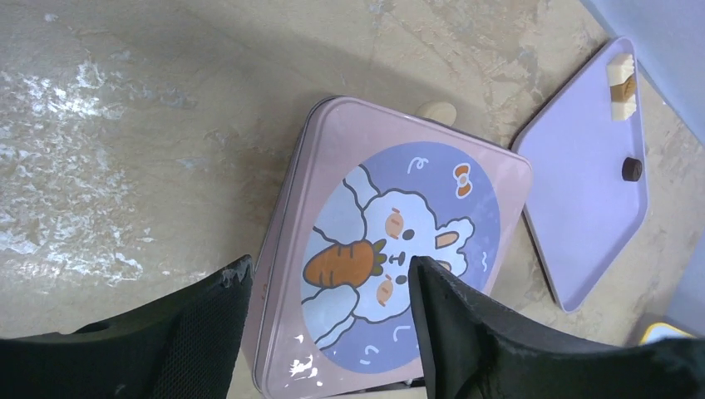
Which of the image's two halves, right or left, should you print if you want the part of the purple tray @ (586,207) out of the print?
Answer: left
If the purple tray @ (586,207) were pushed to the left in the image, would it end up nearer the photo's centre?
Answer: yes
